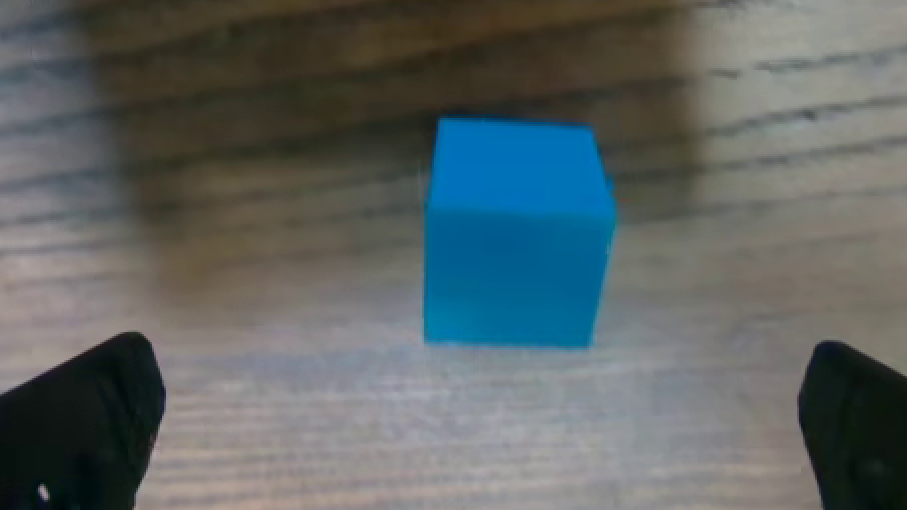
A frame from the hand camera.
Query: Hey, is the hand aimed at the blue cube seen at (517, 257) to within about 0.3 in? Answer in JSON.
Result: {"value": false}
